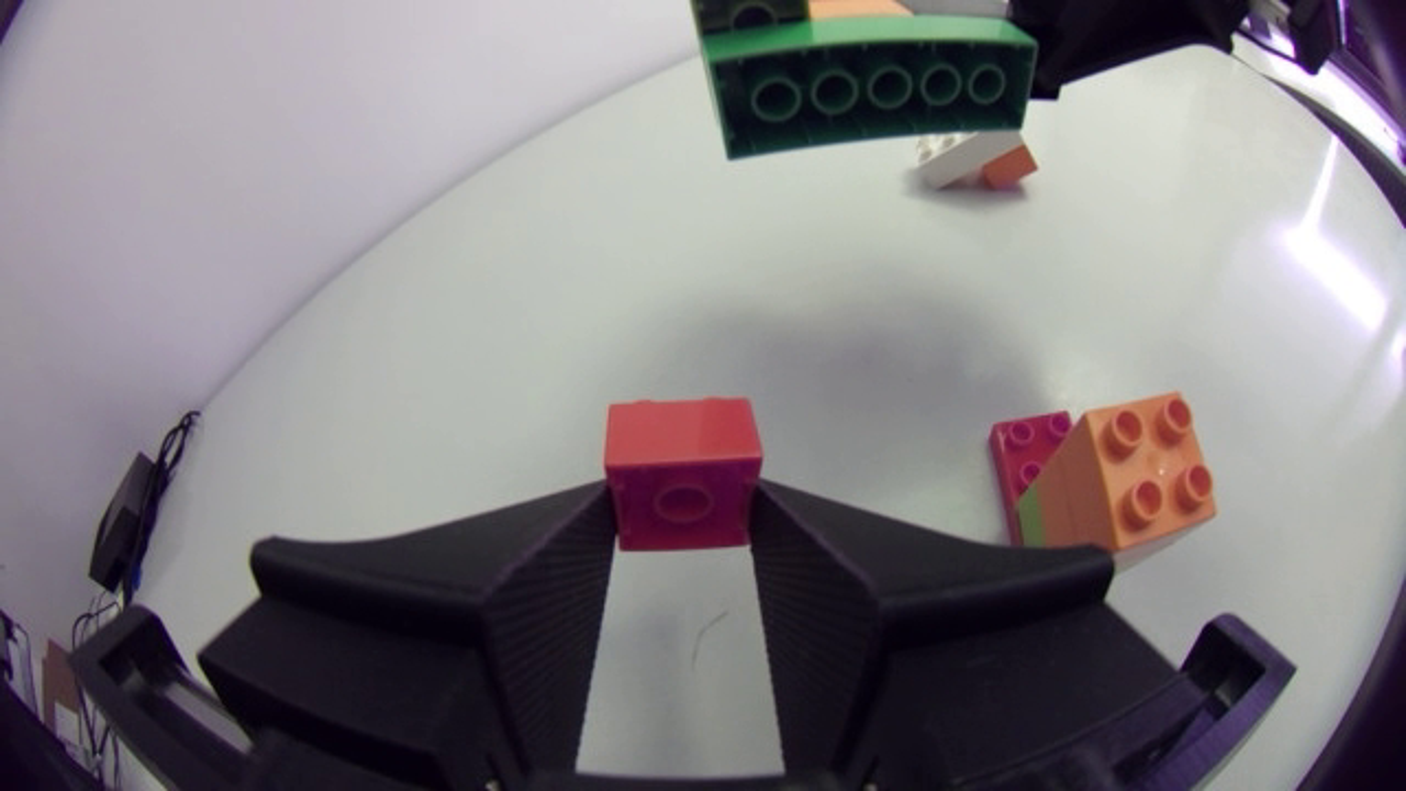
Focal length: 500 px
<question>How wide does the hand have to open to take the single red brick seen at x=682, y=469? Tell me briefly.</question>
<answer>About 3.2 cm.</answer>
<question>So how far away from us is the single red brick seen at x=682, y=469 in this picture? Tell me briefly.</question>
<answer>Estimated at 10.2 cm.</answer>
